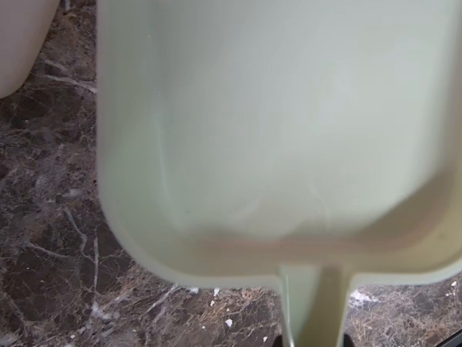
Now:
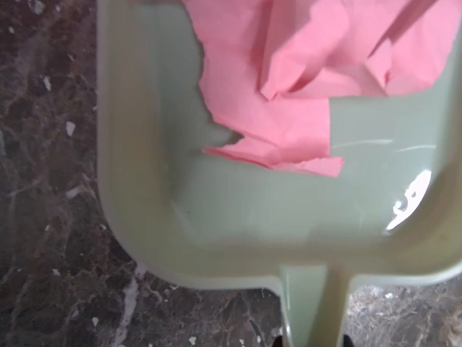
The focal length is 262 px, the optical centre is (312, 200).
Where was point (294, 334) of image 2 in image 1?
moved
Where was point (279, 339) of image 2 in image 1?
on the gripper
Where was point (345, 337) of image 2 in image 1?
on the gripper
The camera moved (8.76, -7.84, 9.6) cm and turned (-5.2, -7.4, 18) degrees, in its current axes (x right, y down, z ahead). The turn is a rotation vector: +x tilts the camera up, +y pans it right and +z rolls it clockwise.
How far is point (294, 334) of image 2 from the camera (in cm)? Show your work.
Match in image 1: it moved, so can't triangulate
Depth by eye ~ 7.1 cm
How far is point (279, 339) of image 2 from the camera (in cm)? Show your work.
Match in image 1: it moves with the camera, so can't triangulate
Depth by eye ~ 8.9 cm
